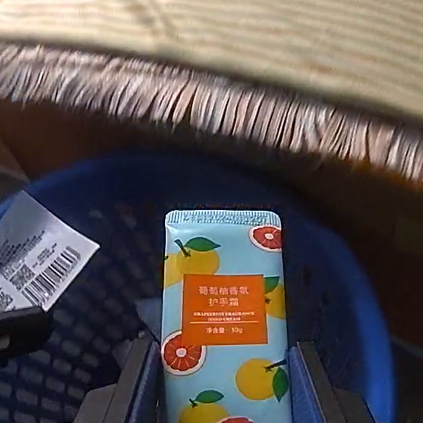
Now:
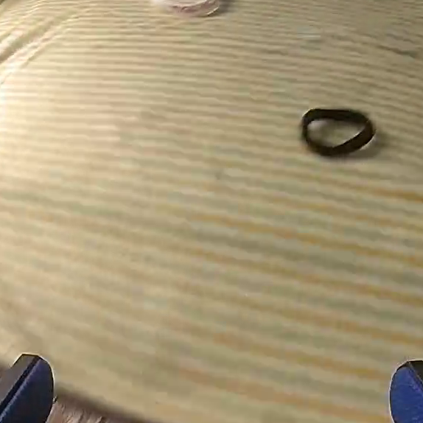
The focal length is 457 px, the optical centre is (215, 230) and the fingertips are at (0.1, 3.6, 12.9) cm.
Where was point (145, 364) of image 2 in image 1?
out of view
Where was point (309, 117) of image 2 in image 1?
out of view
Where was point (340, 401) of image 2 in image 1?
out of view
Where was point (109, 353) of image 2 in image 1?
[400, 72]
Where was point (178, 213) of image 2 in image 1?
out of view
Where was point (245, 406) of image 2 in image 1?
out of view
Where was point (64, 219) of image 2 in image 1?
out of view
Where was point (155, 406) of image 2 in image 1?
out of view
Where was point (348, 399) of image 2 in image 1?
out of view
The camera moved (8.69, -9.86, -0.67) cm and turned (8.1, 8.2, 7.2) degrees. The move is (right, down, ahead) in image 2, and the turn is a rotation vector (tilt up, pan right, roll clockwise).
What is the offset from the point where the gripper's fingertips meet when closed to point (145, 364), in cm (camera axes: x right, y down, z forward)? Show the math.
Match in image 1: out of view, so can't triangulate
Depth by eye ~ 18.2 cm
Right of the camera ~ -2.9 cm
Down from the camera ~ 5.5 cm
Offset = (right, down, depth) - fingertips = (-2.9, 5.5, 18.2) - (0.1, 3.6, 12.9) = (-3.0, 1.9, 5.3) cm
Between the fingers? no
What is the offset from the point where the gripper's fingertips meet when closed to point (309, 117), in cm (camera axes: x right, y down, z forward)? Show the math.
Match in image 1: out of view, so can't triangulate
Depth by eye ~ 24.8 cm
Right of the camera ~ 5.3 cm
Down from the camera ~ -6.4 cm
Offset = (right, down, depth) - fingertips = (5.3, -6.4, 24.8) - (0.1, 3.6, 12.9) = (5.2, -10.0, 11.9) cm
Between the fingers? no
